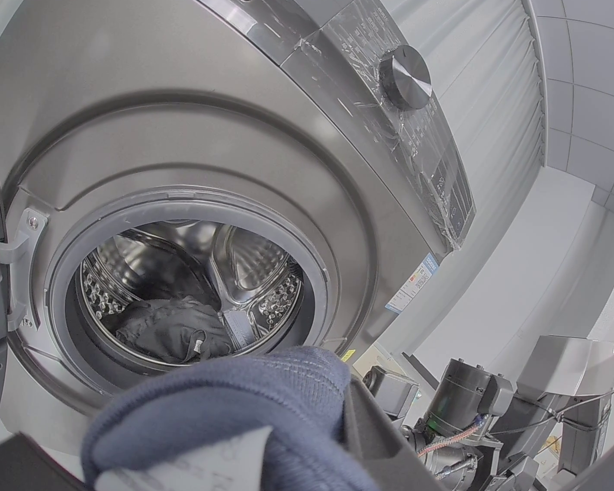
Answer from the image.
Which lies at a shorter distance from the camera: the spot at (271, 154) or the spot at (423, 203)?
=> The spot at (271, 154), by the look of it.
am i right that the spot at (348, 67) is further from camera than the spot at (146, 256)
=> No
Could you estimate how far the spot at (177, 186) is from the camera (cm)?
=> Around 15.3 centimetres.
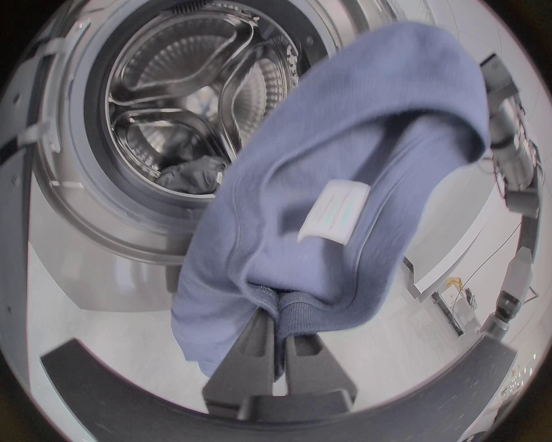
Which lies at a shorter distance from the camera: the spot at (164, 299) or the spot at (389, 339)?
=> The spot at (164, 299), by the look of it.
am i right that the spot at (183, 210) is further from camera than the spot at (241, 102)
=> No
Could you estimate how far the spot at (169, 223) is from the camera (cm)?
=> Around 17.0 centimetres.
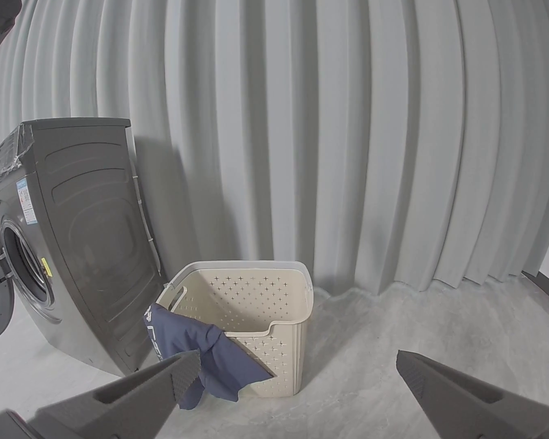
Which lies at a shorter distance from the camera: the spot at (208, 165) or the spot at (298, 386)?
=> The spot at (298, 386), by the look of it.
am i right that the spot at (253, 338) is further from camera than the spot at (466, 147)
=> No
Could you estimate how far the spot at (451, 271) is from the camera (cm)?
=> Around 86.7 centimetres.
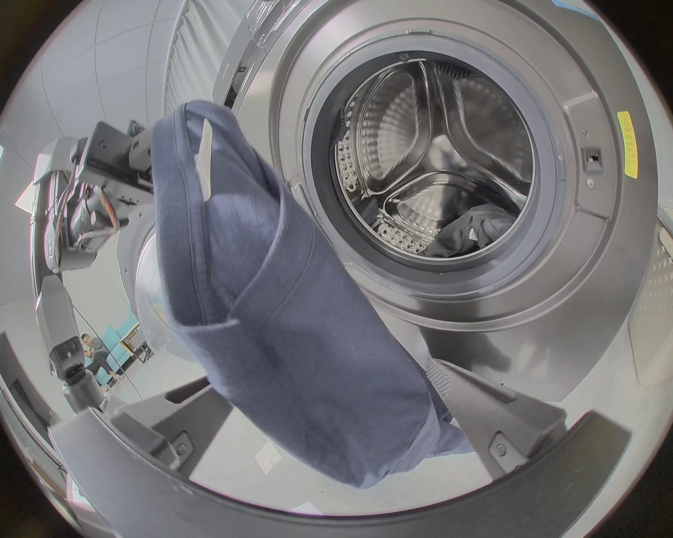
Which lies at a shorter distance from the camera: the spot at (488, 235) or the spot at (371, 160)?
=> The spot at (488, 235), by the look of it.
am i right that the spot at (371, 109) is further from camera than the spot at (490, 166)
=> Yes
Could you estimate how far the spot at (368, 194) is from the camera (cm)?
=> Around 54.4 centimetres.
